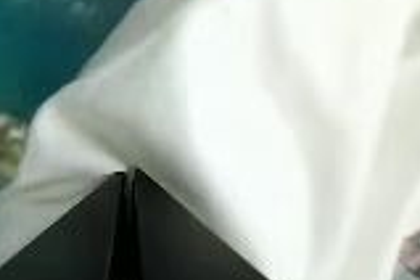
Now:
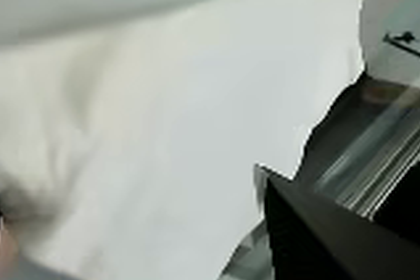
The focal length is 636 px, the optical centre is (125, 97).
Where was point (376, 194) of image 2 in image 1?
out of view
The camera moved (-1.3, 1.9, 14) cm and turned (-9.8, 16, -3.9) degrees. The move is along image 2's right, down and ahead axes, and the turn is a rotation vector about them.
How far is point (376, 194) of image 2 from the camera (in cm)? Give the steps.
Match in image 1: out of view, so can't triangulate
Depth ≈ 54.8 cm
